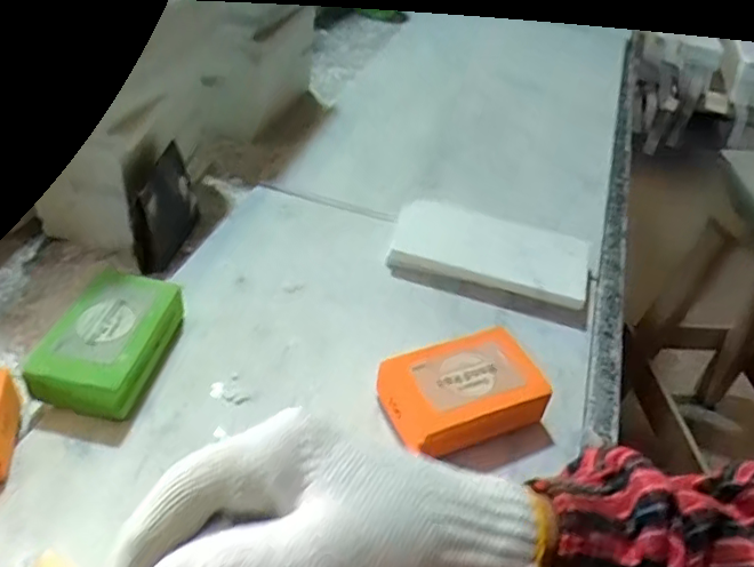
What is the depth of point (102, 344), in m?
0.391
